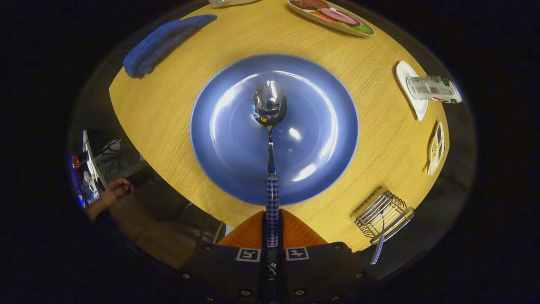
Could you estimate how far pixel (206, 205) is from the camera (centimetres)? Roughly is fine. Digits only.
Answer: 20
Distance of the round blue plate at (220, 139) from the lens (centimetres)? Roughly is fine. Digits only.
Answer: 16
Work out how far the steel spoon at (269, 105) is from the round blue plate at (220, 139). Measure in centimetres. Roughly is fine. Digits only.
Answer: 8
